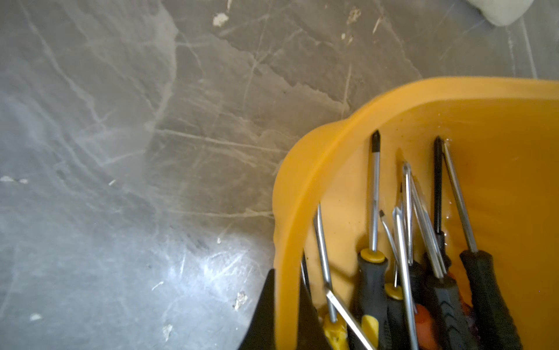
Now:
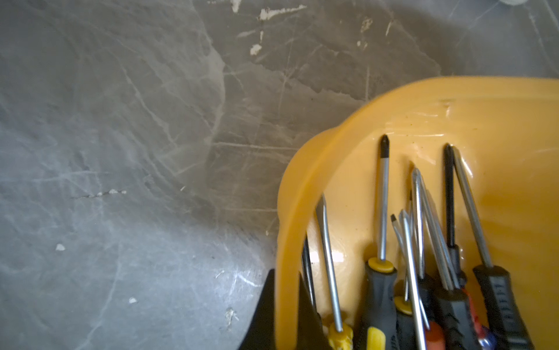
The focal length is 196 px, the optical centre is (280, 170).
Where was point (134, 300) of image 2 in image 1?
[38, 317]
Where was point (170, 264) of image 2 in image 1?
[91, 273]
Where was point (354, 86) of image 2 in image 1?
[333, 85]
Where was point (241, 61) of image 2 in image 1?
[200, 31]
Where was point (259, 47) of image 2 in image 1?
[225, 18]
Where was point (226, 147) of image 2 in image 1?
[174, 136]
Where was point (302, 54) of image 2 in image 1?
[278, 37]
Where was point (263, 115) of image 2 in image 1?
[224, 104]
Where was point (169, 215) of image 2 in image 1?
[92, 214]
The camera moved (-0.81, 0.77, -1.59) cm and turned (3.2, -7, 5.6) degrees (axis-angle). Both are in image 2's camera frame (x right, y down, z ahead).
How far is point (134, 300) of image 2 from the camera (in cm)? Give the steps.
In image 1: (38, 317)
Lens distortion: small, but non-square pixels can throw off triangulation
Estimated depth: about 11.7 cm
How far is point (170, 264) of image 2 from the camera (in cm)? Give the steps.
In image 1: (91, 273)
Lens distortion: small, but non-square pixels can throw off triangulation
Estimated depth: about 11.8 cm
